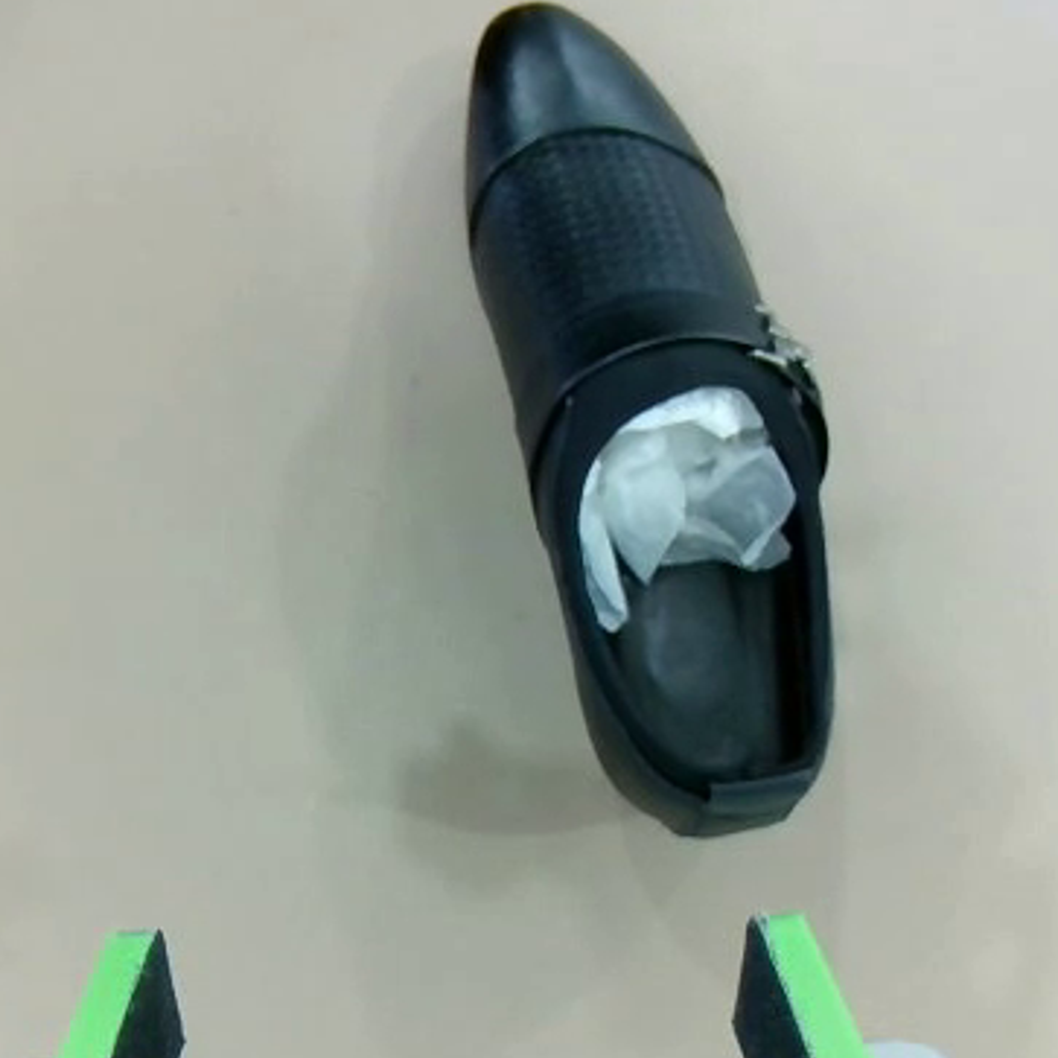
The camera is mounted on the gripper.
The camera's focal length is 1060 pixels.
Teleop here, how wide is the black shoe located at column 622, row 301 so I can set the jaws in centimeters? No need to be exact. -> 8
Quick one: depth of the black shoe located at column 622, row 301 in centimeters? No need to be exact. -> 27
